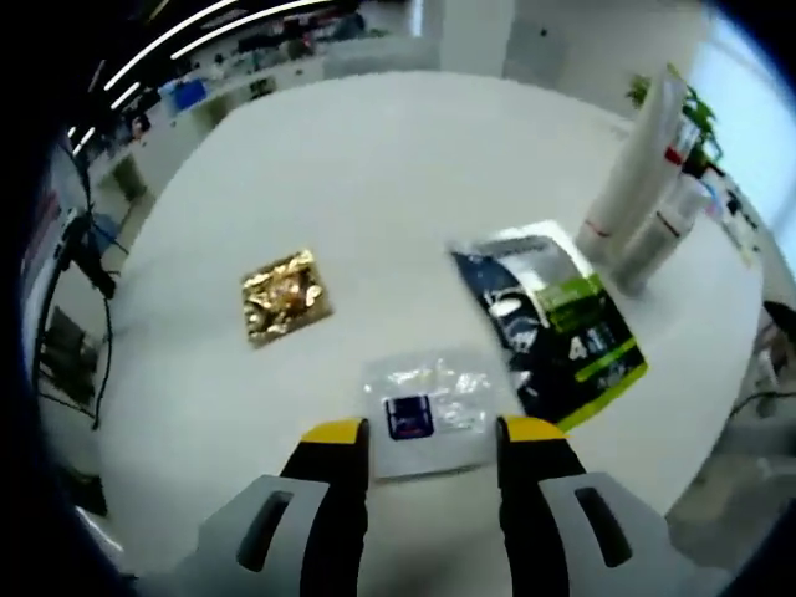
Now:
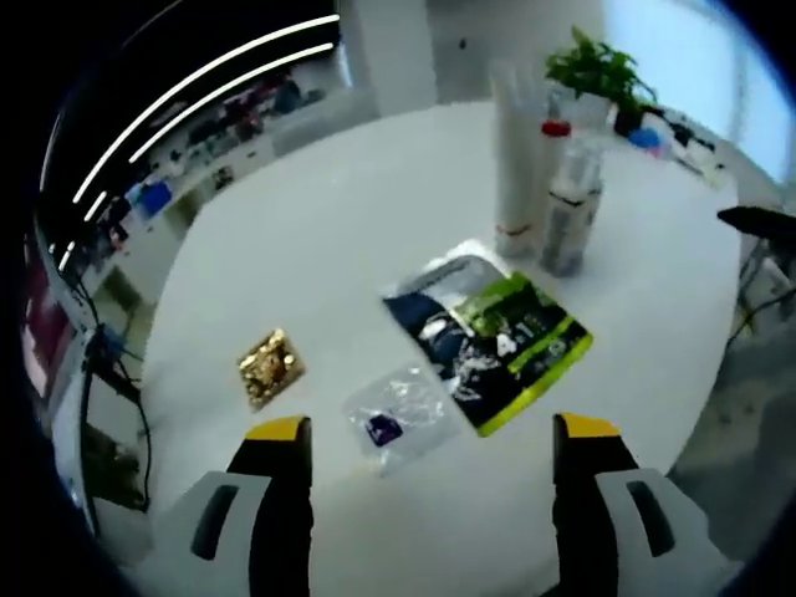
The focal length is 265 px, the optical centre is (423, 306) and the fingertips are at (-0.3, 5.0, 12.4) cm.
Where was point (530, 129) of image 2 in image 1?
[658, 150]
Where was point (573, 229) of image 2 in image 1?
[661, 255]
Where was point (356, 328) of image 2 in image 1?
[407, 278]
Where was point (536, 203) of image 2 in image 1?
[632, 216]
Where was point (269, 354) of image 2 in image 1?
[287, 277]
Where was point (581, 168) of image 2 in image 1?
[693, 206]
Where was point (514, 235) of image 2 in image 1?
[602, 237]
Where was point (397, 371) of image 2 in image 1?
[450, 348]
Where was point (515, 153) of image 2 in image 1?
[641, 166]
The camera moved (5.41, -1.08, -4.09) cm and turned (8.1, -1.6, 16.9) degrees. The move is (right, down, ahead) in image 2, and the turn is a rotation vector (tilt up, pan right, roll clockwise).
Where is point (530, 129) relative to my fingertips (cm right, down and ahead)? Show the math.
Match in image 1: (658, 150)
Lens distortion: too large to triangulate
Estimated depth ≈ 15.7 cm
Right of the camera ≈ 8.2 cm
Down from the camera ≈ -13.5 cm
Offset = (right, down, depth) - fingertips = (8.2, -13.5, 15.7) - (-0.3, 5.0, 12.4) = (8.5, -18.5, 3.3) cm
Is that point where the fingertips would close? no
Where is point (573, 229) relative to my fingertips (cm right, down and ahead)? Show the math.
Match in image 1: (661, 255)
Lens distortion: too large to triangulate
Estimated depth ≈ 18.5 cm
Right of the camera ≈ 12.3 cm
Down from the camera ≈ -6.3 cm
Offset = (right, down, depth) - fingertips = (12.3, -6.3, 18.5) - (-0.3, 5.0, 12.4) = (12.6, -11.3, 6.1) cm
Is that point where the fingertips would close? no
